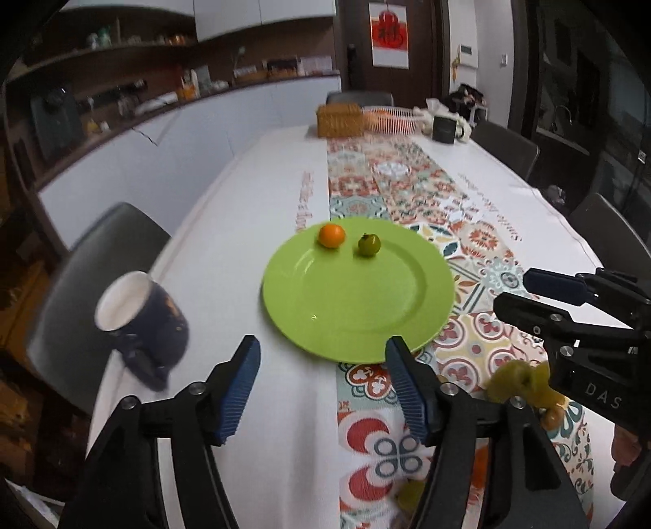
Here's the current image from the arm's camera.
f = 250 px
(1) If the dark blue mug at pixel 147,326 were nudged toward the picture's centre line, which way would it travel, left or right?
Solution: Right
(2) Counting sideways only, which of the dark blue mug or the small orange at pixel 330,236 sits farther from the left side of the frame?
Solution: The small orange
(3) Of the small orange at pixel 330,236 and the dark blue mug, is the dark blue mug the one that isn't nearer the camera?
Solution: No
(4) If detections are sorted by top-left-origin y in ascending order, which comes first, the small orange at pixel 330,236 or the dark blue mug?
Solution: The small orange
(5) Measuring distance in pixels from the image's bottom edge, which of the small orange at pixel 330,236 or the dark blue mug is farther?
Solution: The small orange
